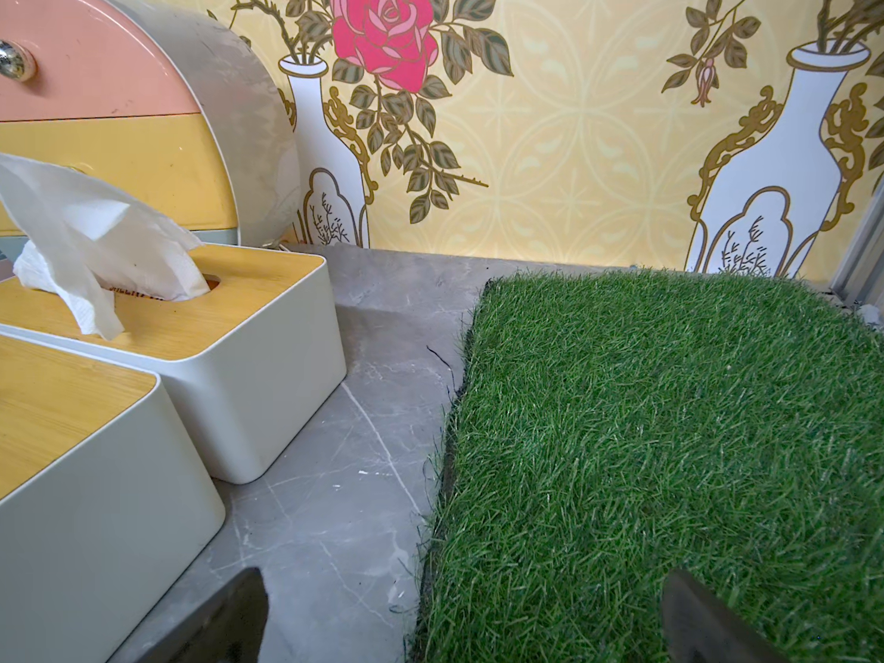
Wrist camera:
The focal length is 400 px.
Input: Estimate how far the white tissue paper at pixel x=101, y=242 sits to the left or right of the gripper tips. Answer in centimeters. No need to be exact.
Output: 19cm to the left, approximately.
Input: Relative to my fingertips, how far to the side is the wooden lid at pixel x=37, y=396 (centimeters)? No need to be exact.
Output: That's 19cm to the left.
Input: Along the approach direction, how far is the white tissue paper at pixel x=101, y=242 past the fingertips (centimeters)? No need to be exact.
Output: Still 15cm.
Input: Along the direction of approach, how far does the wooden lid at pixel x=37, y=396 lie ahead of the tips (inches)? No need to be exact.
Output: Still 4in.
